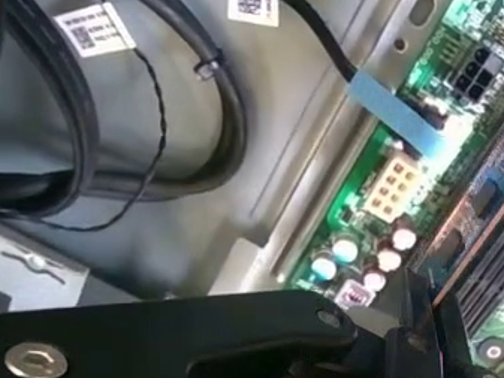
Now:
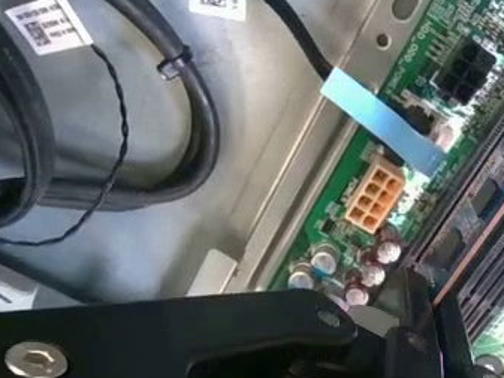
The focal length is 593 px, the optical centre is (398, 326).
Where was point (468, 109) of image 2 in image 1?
[479, 108]
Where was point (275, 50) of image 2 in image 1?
[301, 53]
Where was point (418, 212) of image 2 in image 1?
[431, 203]
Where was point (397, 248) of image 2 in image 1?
[412, 236]
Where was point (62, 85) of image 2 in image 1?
[105, 86]
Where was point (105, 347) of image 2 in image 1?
on the gripper
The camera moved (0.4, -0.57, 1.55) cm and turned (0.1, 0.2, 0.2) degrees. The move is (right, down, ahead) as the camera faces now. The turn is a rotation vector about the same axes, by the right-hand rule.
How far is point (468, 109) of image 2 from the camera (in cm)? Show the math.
Match in image 1: (479, 108)
Lens distortion: small
Corrected for the turn = (479, 108) rotated by (-0.1, -0.2, -0.2) degrees = (476, 109)
Parallax in x = 476 - 468 = 8 px, too small to triangulate
Depth ≈ 16.2 cm
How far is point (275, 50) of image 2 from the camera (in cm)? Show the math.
Match in image 1: (301, 53)
Lens distortion: small
Corrected for the turn = (301, 53) rotated by (-0.1, -0.2, -0.2) degrees = (298, 54)
Parallax in x = 298 - 275 = 23 px
Pixels from centre = 298 - 398 = -100 px
Depth = (focal length × move right - pixels from centre × move ahead) / parallax = (593 × 0.4 - (-100) × 1.55) / 23 = (237.2 - (-155)) / 23 = 392.2 / 23 = 17.1 cm
